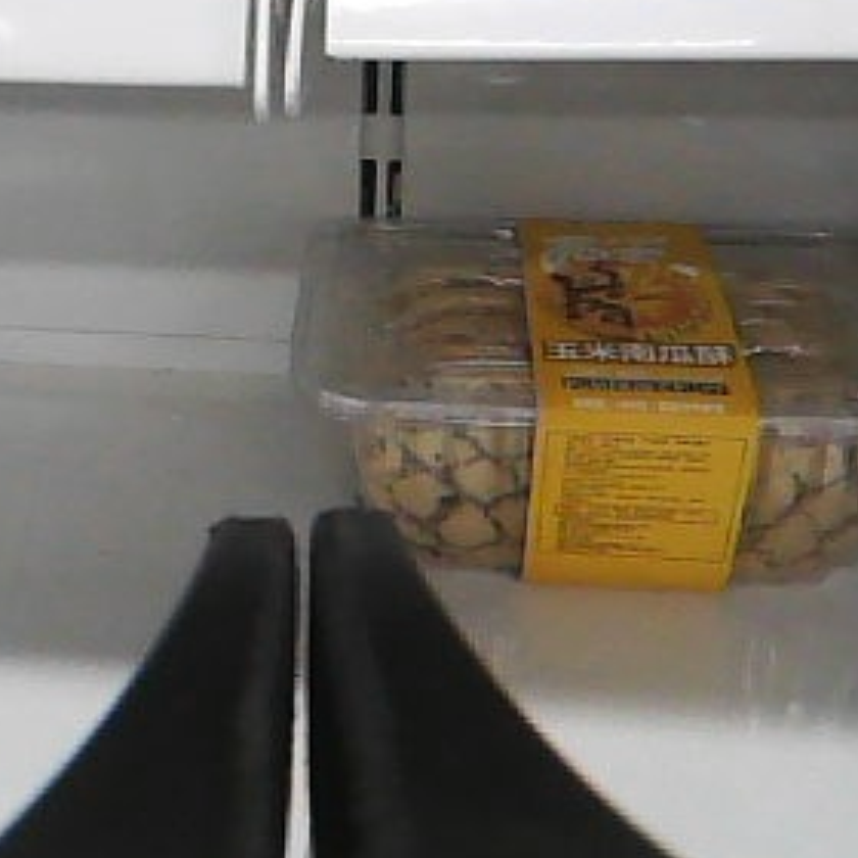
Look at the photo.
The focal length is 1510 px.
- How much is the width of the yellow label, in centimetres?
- 7.4 cm
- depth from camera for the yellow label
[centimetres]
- 51.6 cm
